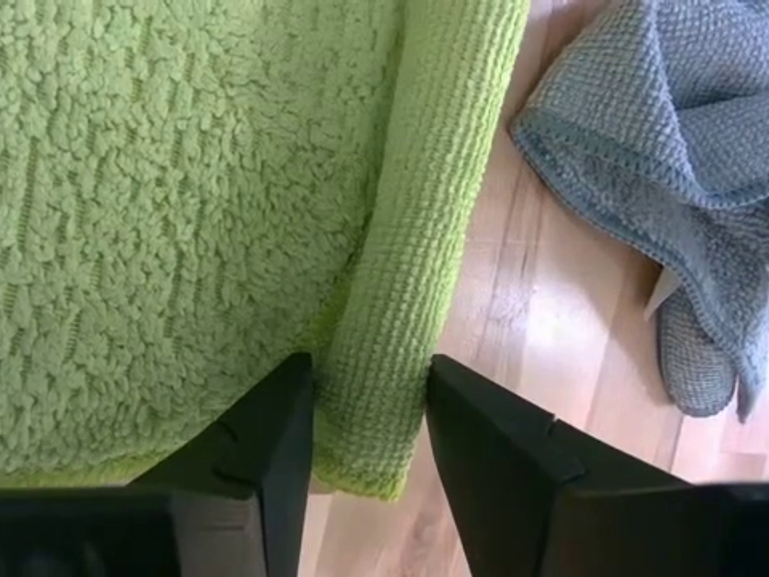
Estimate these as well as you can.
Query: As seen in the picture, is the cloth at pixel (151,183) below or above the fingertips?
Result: above
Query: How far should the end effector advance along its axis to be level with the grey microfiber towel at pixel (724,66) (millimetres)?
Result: 59
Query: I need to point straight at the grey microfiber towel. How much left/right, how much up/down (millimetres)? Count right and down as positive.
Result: 96, -64
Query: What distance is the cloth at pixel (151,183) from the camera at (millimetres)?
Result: 91
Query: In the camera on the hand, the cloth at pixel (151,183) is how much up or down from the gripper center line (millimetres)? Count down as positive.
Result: -41
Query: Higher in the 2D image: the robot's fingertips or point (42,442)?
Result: the robot's fingertips
